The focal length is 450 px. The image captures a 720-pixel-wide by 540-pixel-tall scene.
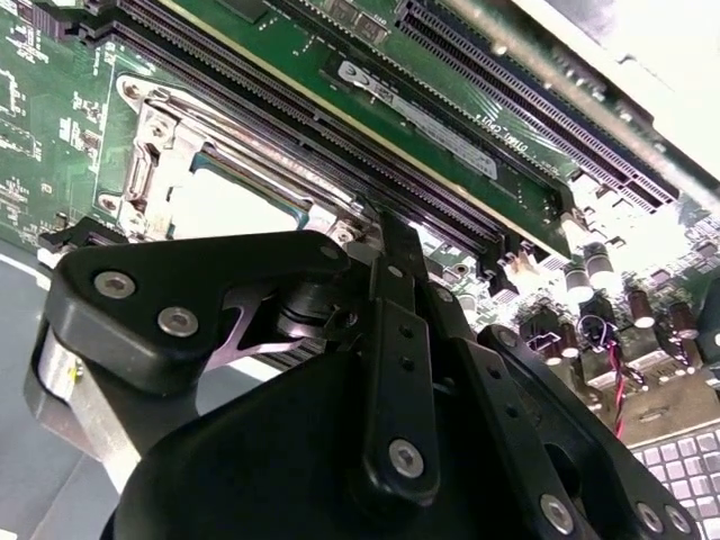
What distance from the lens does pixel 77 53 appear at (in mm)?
135

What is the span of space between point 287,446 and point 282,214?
10.2cm

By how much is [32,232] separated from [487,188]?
0.669 feet

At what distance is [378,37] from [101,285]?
8.9 cm

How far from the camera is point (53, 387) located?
0.080m

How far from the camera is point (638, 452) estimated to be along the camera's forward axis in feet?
0.533

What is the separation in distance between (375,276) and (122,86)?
0.101m

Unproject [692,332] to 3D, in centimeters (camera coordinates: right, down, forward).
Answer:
(11.5, 2.3, 15.2)

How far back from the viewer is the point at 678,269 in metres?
0.150

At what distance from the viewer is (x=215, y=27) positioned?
0.294 feet

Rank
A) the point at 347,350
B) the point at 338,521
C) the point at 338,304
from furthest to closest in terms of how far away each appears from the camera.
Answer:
the point at 338,304 → the point at 347,350 → the point at 338,521

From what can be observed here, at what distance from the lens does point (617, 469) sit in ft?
0.290

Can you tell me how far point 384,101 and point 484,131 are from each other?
37 mm

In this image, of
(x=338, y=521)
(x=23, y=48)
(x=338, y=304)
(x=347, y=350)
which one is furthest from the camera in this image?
(x=23, y=48)

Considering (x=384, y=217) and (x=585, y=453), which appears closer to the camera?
(x=585, y=453)

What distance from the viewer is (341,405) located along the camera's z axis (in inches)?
3.05

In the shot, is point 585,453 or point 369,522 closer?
point 369,522

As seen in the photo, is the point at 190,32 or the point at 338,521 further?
the point at 190,32

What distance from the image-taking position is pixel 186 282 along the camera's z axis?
0.272 feet

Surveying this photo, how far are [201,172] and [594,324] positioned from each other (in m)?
0.148

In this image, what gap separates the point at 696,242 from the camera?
0.141 m

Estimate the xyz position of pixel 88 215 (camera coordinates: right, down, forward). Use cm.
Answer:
(-11.4, -2.2, 18.7)

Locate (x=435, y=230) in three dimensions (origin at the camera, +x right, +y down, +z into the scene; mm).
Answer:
(26, -12, 151)
